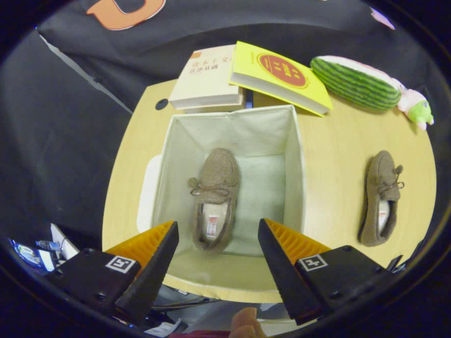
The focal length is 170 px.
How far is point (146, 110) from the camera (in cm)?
57.5
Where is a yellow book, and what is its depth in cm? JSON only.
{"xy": [265, 72], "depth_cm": 30.0}
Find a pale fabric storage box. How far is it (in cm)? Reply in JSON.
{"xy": [270, 133], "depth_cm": 27.2}
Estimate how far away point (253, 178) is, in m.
0.35
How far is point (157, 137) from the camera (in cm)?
49.1
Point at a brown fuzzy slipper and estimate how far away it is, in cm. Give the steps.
Position in the image: (215, 187)
Opposite edges: (195, 197), (236, 202)
Size in pixels = √((236 − 195)² + (202 − 197)²) = 41 px
Real size ≈ 7.9 cm
Distance = focal length × real size / size in pixels = 170 × 7.9 / 41 = 32.8 cm
